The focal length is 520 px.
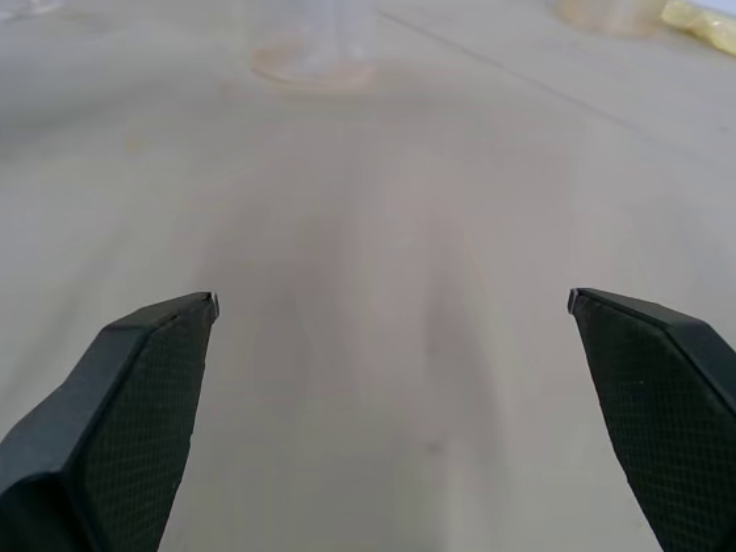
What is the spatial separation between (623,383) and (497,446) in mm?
74

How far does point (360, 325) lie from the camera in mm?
184

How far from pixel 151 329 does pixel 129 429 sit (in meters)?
0.015

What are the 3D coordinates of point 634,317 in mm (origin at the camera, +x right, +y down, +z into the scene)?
(43, 7, 82)

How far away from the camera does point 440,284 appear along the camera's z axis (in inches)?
7.93

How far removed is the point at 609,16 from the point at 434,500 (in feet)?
1.546

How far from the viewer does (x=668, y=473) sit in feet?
0.233

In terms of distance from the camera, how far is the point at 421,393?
0.539ft

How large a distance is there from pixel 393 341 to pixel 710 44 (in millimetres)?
486

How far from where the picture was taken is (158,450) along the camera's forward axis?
0.240ft

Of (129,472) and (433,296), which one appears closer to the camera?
(129,472)

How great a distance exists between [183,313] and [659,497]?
0.078m

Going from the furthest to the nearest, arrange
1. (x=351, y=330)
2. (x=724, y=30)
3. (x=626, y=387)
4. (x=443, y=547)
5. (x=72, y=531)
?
(x=724, y=30) > (x=351, y=330) > (x=443, y=547) > (x=626, y=387) > (x=72, y=531)

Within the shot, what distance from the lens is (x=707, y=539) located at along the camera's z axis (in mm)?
64

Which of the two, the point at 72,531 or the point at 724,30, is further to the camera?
the point at 724,30

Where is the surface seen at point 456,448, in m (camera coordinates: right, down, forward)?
(0.026, 0.050, 0.150)

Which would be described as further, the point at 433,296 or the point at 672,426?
the point at 433,296

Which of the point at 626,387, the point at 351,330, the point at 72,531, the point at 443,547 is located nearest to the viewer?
the point at 72,531

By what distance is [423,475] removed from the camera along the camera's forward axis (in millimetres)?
144

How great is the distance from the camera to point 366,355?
173 mm

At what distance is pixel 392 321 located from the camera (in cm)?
18.6

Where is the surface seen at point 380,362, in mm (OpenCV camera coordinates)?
(4, 29, 172)

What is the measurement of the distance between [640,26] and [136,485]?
1.792ft
